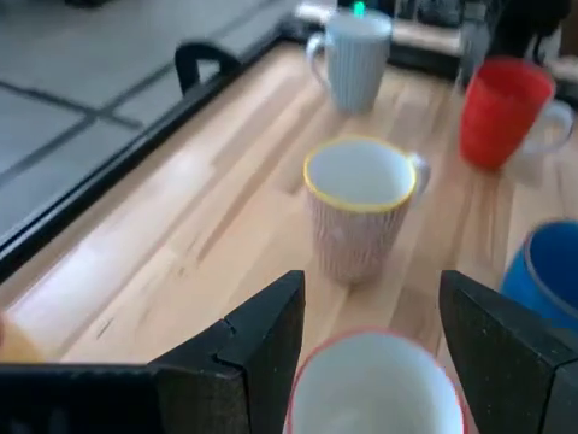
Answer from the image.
### Should a gripper that must stay clear of the red-rimmed mug at (376, 387) avoid moving left from the red mug at (512, 109), as seen by the camera?
yes

### If the patterned mug at (367, 179) were pushed straight toward the white handle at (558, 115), which way would it move from the camera's view, left or right?
right

### Leave the leftmost of the two items and take the other. Which one gets taken, the patterned mug at (367, 179) or the white handle?
the white handle

### Tap the red-rimmed mug at (376, 387) on its left side, camera view. Does the red-rimmed mug at (376, 387) end up farther or closer, relative to the red mug at (512, 109)?
closer

